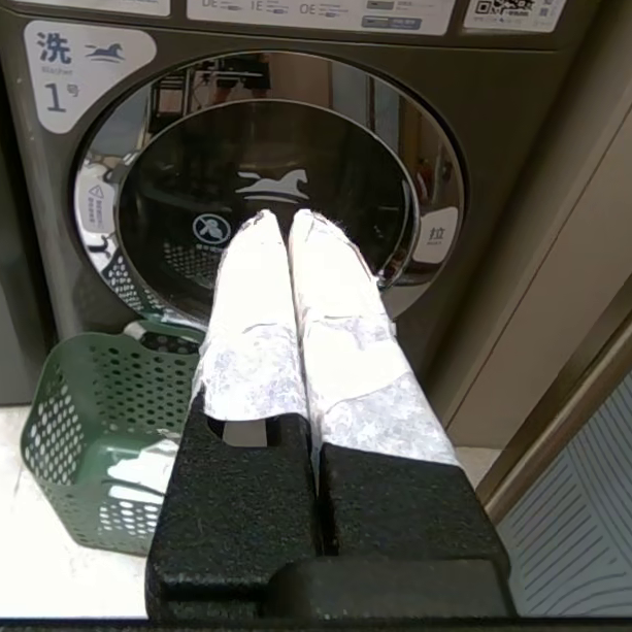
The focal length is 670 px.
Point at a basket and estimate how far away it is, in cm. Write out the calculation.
Position in the image: (104, 425)
Endpoints: (72, 538), (129, 334)
Size in the image = √((129 − 72)² + (538 − 334)²) = 212 px
Real size ≈ 36.3 cm
Distance = focal length × real size ÷ size in the image = 670 × 36.3 ÷ 212 = 114.7 cm
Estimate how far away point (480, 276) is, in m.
1.068
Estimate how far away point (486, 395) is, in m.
1.238
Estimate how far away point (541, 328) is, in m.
1.102
